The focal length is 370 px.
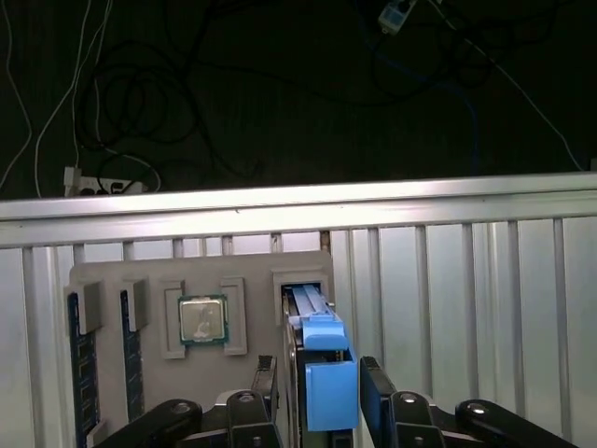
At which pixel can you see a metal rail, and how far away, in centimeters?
(298, 210), 30.2 centimeters

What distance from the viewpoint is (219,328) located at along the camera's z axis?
279 millimetres

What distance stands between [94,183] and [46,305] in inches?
36.08

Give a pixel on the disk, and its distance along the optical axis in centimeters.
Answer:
[315,322], 16.4 centimeters

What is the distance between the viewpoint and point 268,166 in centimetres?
111.9

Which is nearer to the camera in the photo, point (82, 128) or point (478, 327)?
point (478, 327)

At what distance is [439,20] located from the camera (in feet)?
3.713

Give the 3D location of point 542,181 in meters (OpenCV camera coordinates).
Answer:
(0.205, -0.040, 0.307)

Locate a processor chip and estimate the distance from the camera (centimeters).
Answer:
(203, 318), 27.8 centimeters

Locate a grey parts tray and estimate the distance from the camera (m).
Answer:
(112,279), 0.287 m

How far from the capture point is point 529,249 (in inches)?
12.17

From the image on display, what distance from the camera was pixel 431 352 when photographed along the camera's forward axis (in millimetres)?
307

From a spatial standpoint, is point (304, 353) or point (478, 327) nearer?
point (304, 353)

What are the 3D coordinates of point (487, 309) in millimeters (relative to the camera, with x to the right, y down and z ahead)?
(159, 68, 308)

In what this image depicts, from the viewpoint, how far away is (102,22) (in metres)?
1.104

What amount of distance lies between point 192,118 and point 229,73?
0.175 m

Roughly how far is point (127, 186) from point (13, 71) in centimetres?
49.3

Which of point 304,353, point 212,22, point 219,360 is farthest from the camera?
point 212,22

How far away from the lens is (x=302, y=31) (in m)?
1.115

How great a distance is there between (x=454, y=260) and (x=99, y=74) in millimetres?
1194

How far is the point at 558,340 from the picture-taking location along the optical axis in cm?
31.1
